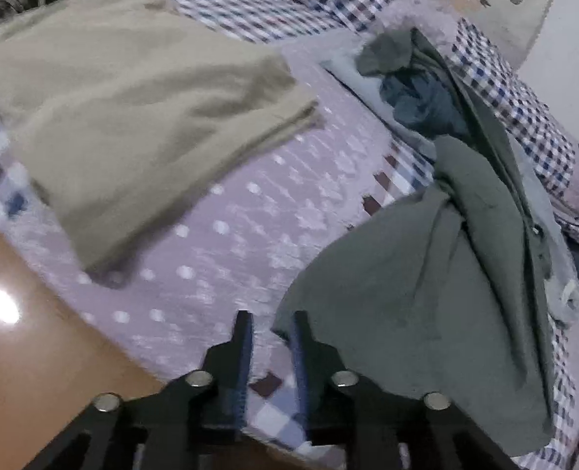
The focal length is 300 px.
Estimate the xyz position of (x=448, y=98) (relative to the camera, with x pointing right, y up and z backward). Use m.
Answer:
(0.257, 0.218, -0.398)

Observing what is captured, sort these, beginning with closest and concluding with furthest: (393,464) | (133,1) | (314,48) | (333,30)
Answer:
(393,464)
(133,1)
(314,48)
(333,30)

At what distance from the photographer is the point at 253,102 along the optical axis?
0.261 metres

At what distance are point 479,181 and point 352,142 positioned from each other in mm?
174

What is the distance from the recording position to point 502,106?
710 mm

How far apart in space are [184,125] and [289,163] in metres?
0.095

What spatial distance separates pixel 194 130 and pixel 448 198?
285 mm

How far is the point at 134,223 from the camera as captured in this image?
186 mm

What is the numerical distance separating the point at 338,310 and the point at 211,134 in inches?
6.53

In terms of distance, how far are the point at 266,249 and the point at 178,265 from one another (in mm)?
65

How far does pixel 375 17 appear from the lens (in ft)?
2.229

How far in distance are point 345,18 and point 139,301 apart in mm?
886

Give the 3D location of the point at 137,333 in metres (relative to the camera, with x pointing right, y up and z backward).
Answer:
(-0.109, -0.071, -0.190)

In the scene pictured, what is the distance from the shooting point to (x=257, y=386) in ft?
0.667

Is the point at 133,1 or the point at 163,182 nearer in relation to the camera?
the point at 163,182

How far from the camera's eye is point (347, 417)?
68 millimetres

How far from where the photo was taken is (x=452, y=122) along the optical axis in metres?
0.404

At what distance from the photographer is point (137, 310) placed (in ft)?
0.630

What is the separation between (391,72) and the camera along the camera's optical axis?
1.423 feet

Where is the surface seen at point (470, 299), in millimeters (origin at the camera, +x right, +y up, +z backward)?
(199, -69, -282)

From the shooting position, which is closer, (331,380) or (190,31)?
(331,380)

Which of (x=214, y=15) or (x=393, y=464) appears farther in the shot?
(x=214, y=15)

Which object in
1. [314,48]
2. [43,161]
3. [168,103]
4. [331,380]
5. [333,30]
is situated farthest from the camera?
[333,30]
